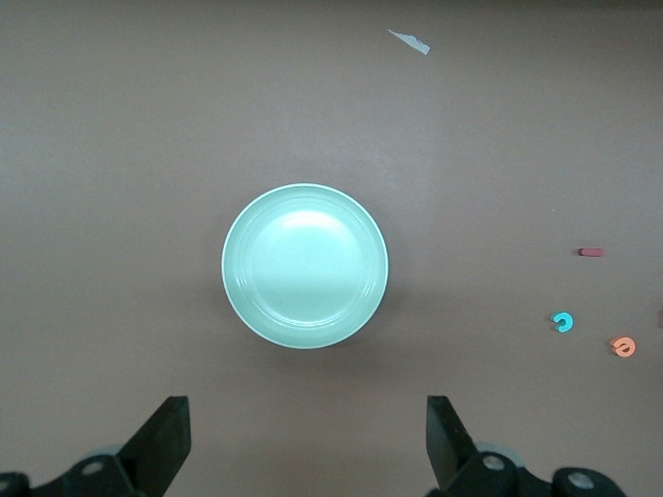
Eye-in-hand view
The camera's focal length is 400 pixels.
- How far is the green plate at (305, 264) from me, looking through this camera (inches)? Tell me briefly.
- About 19.6 inches.
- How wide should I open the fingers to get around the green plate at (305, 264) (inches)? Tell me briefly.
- Just about 7.7 inches.
